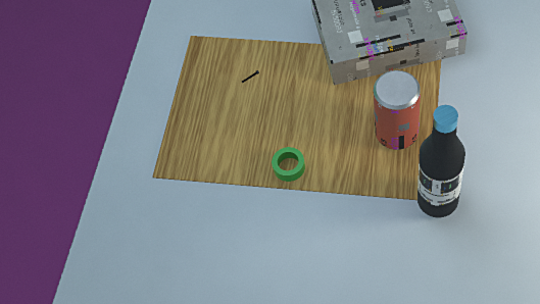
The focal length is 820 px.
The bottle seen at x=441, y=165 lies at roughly three feet from the camera.
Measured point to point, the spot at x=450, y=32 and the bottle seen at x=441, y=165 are one foot apart.
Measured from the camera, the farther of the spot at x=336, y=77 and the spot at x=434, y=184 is the spot at x=336, y=77.
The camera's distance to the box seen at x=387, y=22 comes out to four feet.
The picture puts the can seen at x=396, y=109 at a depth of four feet.
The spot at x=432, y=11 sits four feet from the camera.
